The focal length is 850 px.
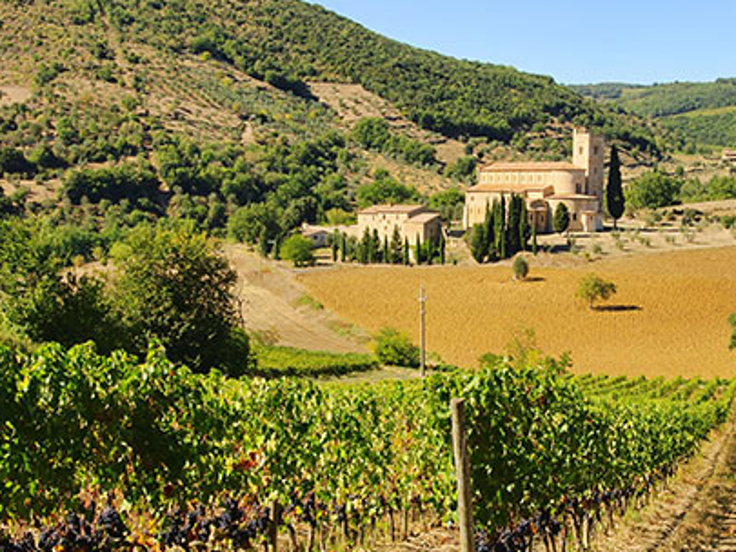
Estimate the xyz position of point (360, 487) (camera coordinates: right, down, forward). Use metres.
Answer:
(-0.11, 3.20, 12.77)

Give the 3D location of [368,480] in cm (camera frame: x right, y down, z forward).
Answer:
(0, 307, 1268)

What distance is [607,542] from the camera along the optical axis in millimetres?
15360

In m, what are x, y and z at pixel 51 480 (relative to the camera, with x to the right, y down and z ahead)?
(-2.91, 1.88, 7.77)

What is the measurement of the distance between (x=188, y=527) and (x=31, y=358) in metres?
2.70

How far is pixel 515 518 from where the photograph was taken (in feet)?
33.2

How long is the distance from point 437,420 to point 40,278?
31.8 meters

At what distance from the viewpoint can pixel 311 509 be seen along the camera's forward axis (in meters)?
11.8

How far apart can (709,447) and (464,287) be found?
4252cm

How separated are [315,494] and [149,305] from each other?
31720 mm

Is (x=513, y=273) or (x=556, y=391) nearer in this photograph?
(x=556, y=391)

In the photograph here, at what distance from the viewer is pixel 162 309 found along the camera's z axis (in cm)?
4181

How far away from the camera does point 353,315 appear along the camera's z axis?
67242mm

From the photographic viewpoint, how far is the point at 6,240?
3908 centimetres

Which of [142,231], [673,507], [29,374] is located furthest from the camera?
[142,231]

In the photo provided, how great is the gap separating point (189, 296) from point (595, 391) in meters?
21.2

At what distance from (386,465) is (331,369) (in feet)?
112

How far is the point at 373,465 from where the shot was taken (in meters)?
12.6

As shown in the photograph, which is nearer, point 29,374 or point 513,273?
point 29,374

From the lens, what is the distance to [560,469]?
11.1 meters

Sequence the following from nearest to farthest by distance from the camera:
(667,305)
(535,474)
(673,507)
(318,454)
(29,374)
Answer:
(29,374) → (535,474) → (318,454) → (673,507) → (667,305)

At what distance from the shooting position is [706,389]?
4787 centimetres

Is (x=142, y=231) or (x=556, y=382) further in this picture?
(x=142, y=231)
